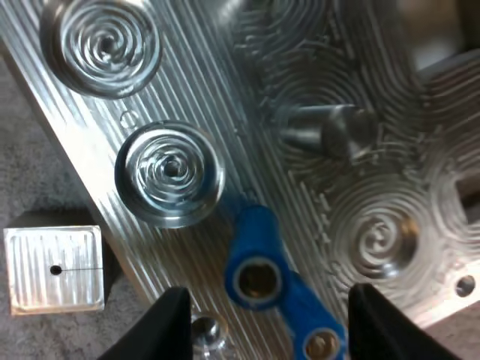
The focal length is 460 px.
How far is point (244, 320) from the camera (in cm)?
18.8
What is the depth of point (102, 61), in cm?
16.2
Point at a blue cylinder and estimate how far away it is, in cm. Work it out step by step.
Position in the image: (257, 273)
Endpoints: (230, 252), (286, 264)
Size in the image = √((286 − 230)² + (264 − 252)²) = 57 px
Physical size ≈ 1.6 cm
Distance from the camera = focal length × physical size ÷ size in the image = 460 × 1.6 ÷ 57 = 12.9 cm
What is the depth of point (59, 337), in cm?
23.3
